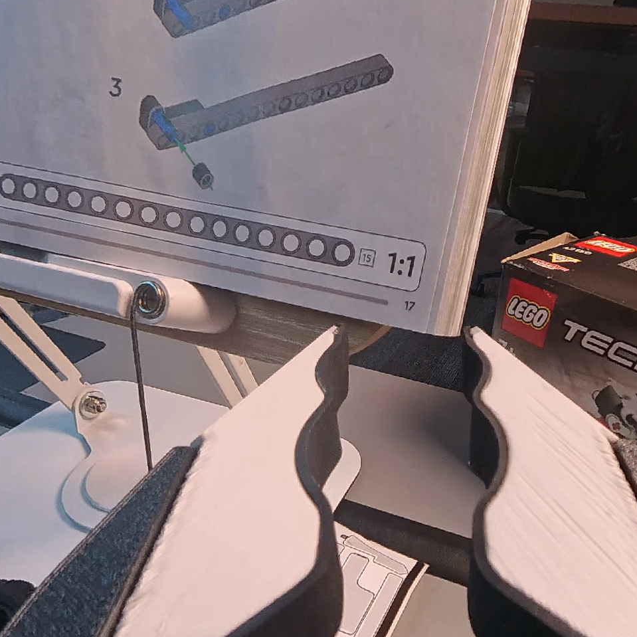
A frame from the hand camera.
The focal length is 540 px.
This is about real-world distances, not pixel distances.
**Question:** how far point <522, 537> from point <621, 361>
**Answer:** 19.3 cm

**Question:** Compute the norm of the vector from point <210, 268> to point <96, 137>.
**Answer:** 5.4 cm

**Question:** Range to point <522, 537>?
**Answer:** 6.9 cm

